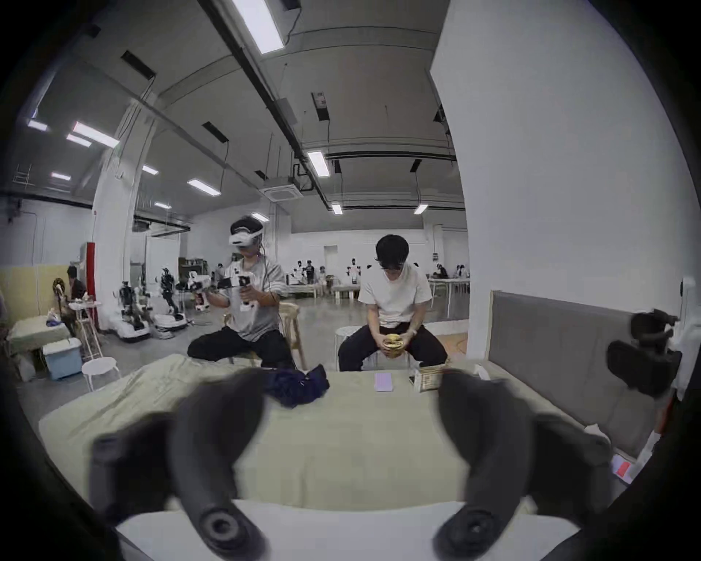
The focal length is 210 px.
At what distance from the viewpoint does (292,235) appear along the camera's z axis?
367.86 inches

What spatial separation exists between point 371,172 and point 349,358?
342.01 inches

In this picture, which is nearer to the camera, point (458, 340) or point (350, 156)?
point (458, 340)

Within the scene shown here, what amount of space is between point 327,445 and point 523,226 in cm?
121.4

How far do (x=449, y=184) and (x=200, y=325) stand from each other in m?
10.972

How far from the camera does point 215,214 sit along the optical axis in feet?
30.570

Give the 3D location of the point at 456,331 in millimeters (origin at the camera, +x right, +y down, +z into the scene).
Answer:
(1631, 774, 2901)

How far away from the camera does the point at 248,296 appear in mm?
1001

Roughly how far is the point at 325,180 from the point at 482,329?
9.220m

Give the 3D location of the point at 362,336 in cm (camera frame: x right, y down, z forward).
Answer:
(7.1, 35.3, 130.1)

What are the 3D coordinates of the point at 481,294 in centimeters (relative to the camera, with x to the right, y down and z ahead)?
(89.1, 8.9, 123.6)

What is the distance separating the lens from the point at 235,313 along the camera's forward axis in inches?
47.75

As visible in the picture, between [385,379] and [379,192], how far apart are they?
1018.8 centimetres

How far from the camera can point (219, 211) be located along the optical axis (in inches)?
367.25

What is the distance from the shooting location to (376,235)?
30.097 feet

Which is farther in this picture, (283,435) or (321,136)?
(321,136)

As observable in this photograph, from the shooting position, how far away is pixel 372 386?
32.18 inches

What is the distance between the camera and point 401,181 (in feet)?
28.841

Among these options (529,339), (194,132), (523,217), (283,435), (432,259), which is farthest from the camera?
(432,259)

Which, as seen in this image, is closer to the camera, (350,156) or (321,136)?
(350,156)

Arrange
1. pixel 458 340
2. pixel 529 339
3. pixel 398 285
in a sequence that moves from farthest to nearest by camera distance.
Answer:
pixel 458 340 → pixel 398 285 → pixel 529 339

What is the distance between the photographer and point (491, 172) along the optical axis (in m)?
0.961

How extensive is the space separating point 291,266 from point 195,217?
6.784 m
